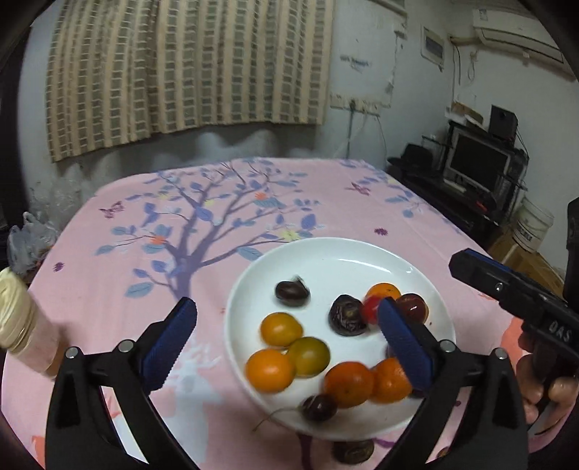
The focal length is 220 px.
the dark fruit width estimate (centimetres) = 3.7
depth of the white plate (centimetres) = 30.2
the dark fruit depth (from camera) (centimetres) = 23.7
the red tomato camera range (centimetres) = 20.9
